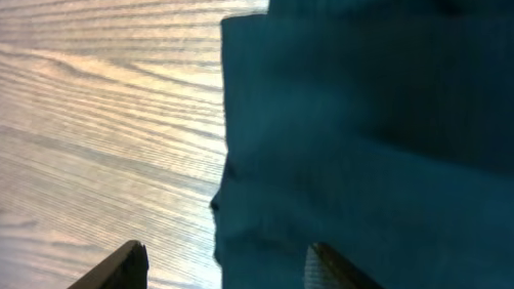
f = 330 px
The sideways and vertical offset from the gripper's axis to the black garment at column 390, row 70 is 5.8 centimetres to the right and 4.4 centimetres up.
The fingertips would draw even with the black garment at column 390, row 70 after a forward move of 4.4 centimetres.
